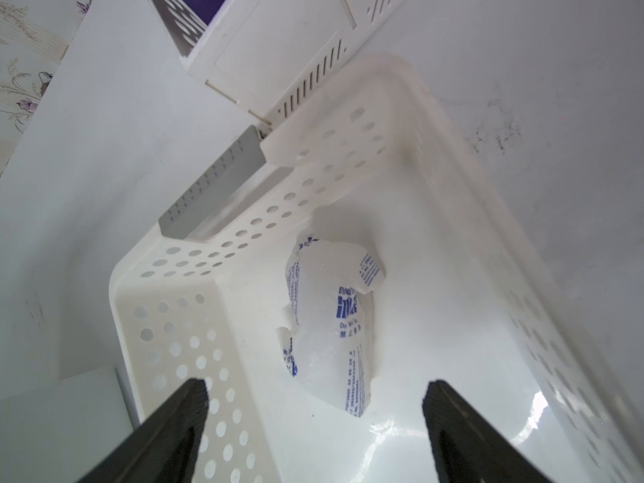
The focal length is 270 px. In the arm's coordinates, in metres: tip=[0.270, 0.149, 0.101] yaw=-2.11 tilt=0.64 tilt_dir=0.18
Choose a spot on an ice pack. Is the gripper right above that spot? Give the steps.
Ice pack: pixel (335, 327)
Spot straight below the gripper: (367, 330)
Error right in the picture ≈ -0.014 m
Error up in the picture ≈ 0.004 m
Picture right, in the arm's axes = (cos(yaw), sin(yaw)) = (cos(-2.11), sin(-2.11)) = (-0.513, -0.858)
Picture up, in the arm's axes = (-sin(yaw), cos(yaw)) = (0.858, -0.513)
Move = error right * picture right + error up * picture up = -0.014 * (-0.513, -0.858) + 0.004 * (0.858, -0.513) = (0.011, 0.010) m
New position = tip + move = (0.270, 0.149) + (0.011, 0.010) = (0.281, 0.159) m
Distance to move = sqrt(0.011^2 + 0.010^2) = 0.015 m
Lined up (within 0.02 m)? 0.015 < 0.02, so yes
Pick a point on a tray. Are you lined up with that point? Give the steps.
Tray: pixel (181, 335)
Spot straight below the gripper: (367, 330)
Error right in the picture ≈ -0.131 m
Error up in the picture ≈ -0.015 m
Picture right, in the arm's axes = (cos(yaw), sin(yaw)) = (cos(-2.11), sin(-2.11)) = (-0.513, -0.858)
Picture up, in the arm's axes = (-sin(yaw), cos(yaw)) = (0.858, -0.513)
Move = error right * picture right + error up * picture up = -0.131 * (-0.513, -0.858) + (-0.015) * (0.858, -0.513) = (0.054, 0.120) m
New position = tip + move = (0.270, 0.149) + (0.054, 0.120) = (0.324, 0.269) m
Distance to move = sqrt(0.054^2 + 0.120^2) = 0.132 m
Lined up (within 0.02 m)? 0.132 >= 0.02, so no
